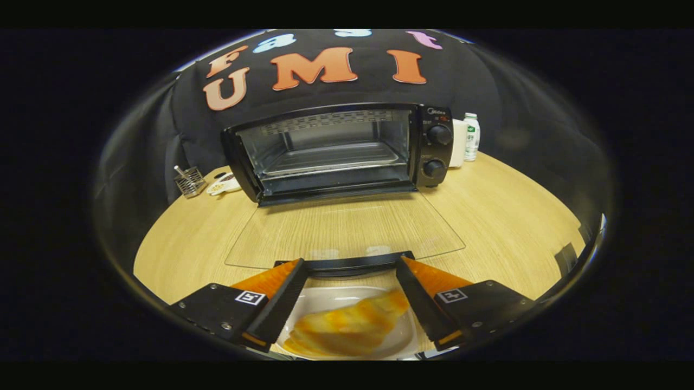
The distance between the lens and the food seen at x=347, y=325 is 0.12m.
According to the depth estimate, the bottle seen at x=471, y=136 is 0.41m from the camera.
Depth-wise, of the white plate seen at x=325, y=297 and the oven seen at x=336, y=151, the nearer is the white plate.
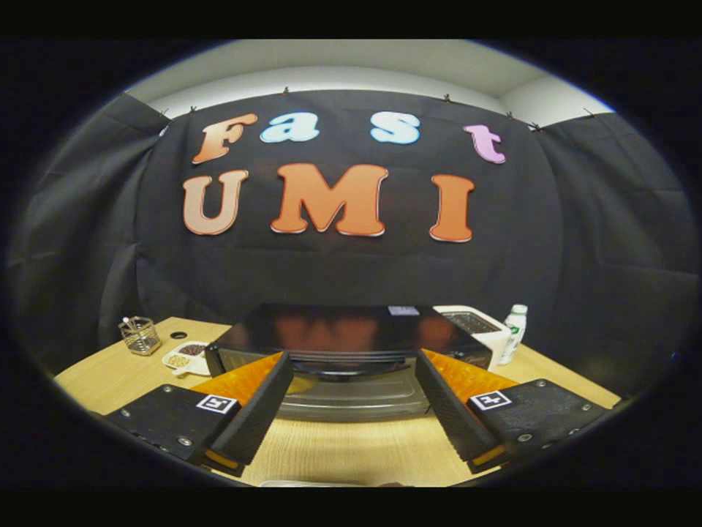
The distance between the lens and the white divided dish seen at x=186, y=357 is 0.44m.
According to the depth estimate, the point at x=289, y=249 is 0.88m from the camera.
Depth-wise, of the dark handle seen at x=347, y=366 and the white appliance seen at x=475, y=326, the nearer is the dark handle.
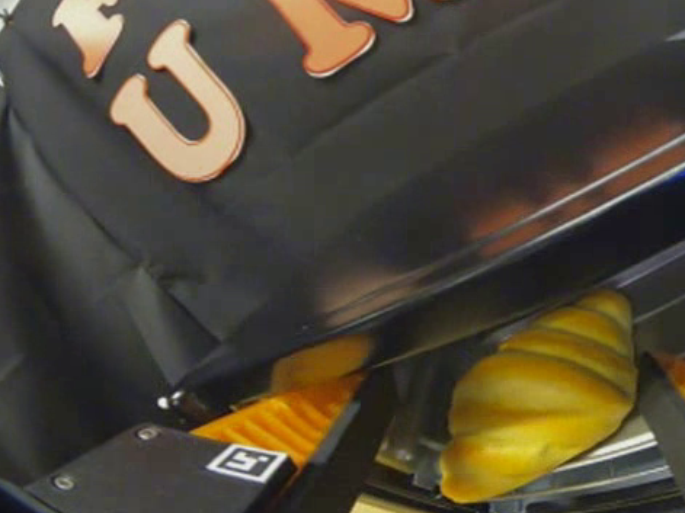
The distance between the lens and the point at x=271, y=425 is 0.12m.
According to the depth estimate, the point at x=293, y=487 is 0.09m from the camera.
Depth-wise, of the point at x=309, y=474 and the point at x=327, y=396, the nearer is the point at x=309, y=474.
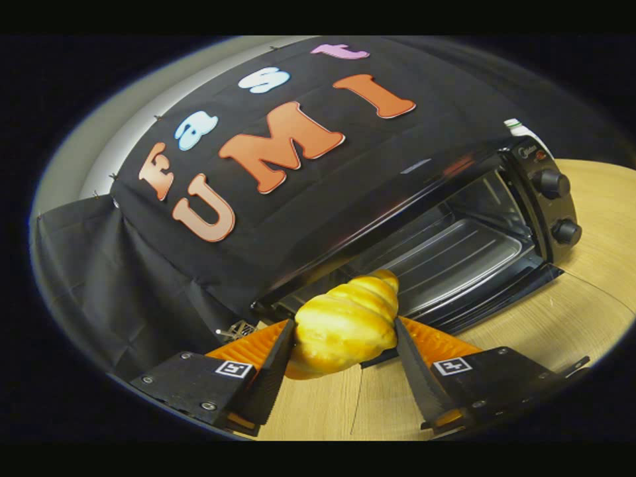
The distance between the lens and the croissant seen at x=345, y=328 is 0.12m.
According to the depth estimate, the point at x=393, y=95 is 0.62m from the camera.
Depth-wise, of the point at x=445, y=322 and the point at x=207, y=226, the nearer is the point at x=445, y=322.
